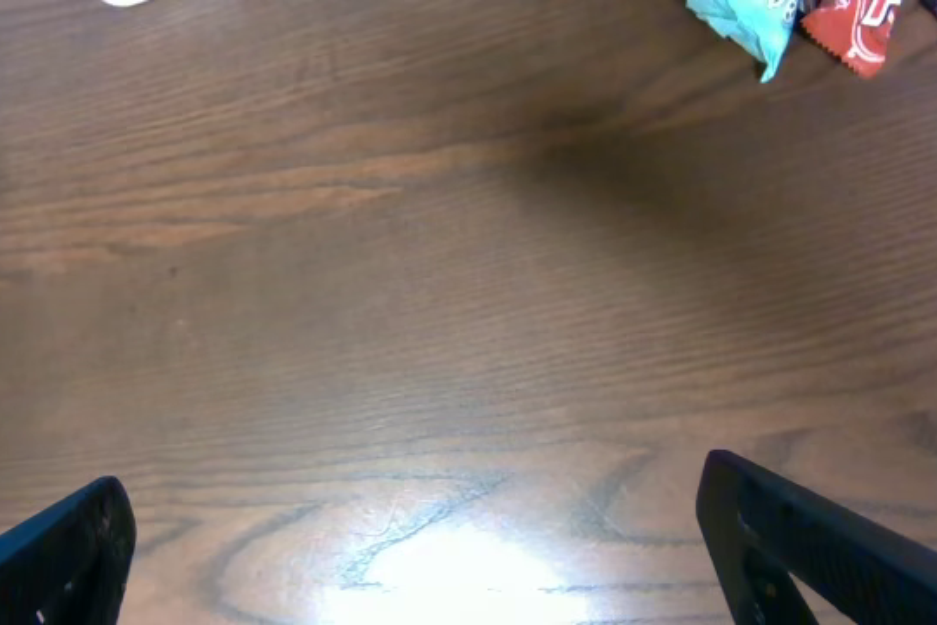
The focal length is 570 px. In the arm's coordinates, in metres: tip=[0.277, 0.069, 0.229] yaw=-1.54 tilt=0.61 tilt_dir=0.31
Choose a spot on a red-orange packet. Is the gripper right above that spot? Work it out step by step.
Red-orange packet: at (849, 25)
Where the gripper would land: (480, 434)
Gap right in the picture ≈ 0.191 m
Gap up in the picture ≈ 0.206 m
Picture right, in the arm's axes = (cos(yaw), sin(yaw)) = (cos(-1.54), sin(-1.54)) = (0.031, -1.000)
Picture up, in the arm's axes = (-sin(yaw), cos(yaw)) = (1.000, 0.031)
Move = gap right × picture right + gap up × picture up = 0.191 × (0.031, -1.000) + 0.206 × (1.000, 0.031) = (0.212, -0.185) m
Goal = tip + move = (0.277, 0.069) + (0.212, -0.185) = (0.489, -0.116) m
Distance to move = √(0.212² + (-0.185)²) = 0.281 m
Lined up (within 0.02 m)? 0.281 ≥ 0.02, so no
